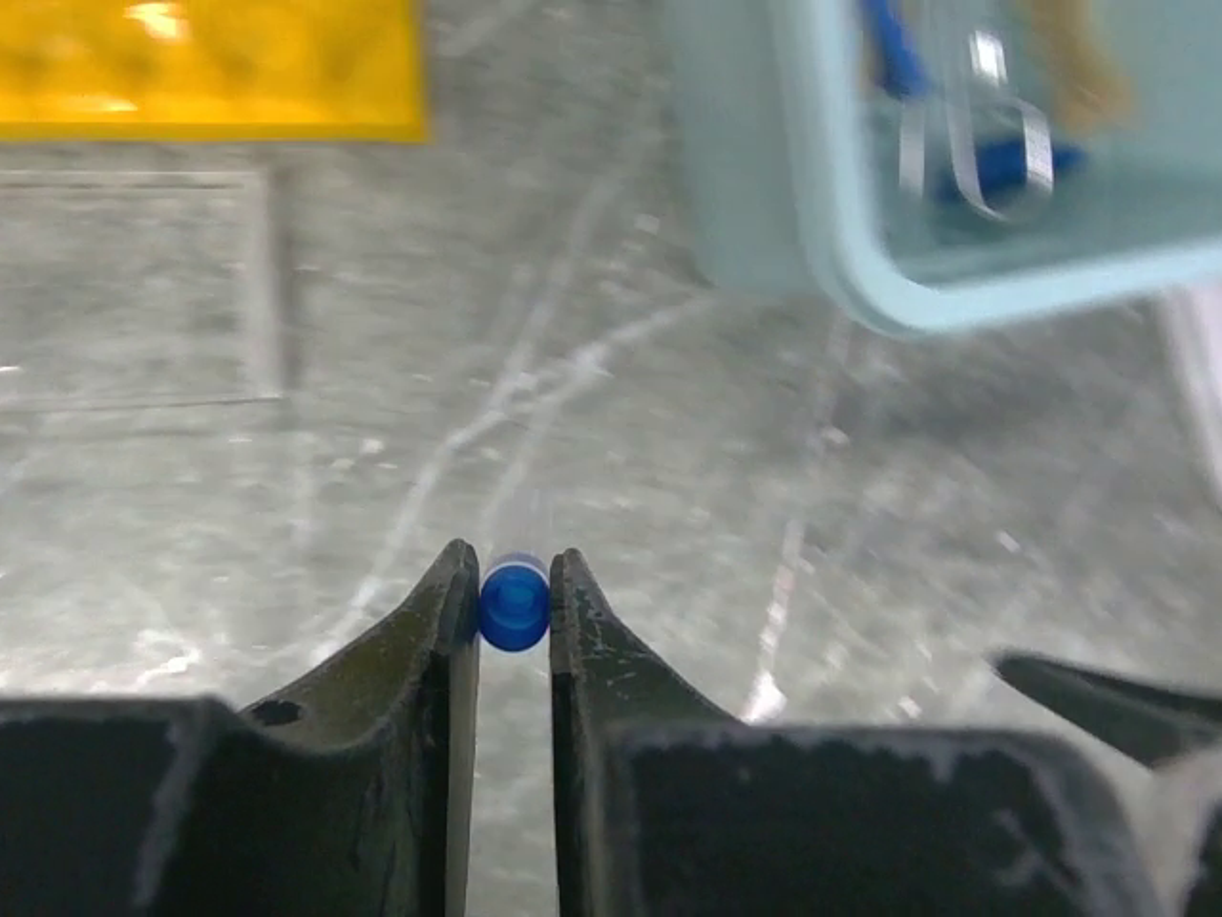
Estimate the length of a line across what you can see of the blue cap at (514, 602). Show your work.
Real size ≈ 1.4 cm
Edges: (514, 564), (514, 650)
Size in the image = 650 - 564 = 86 px
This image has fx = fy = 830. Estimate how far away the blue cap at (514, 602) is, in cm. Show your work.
Depth = focal length · real size / size in the image = 830 · 1.4 / 86 = 13.5 cm
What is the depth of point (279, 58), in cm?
28.7
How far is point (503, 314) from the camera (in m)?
0.33
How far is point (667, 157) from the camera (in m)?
0.34
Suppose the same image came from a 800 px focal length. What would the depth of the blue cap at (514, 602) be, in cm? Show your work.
Depth = focal length · real size / size in the image = 800 · 1.4 / 86 = 13.0 cm
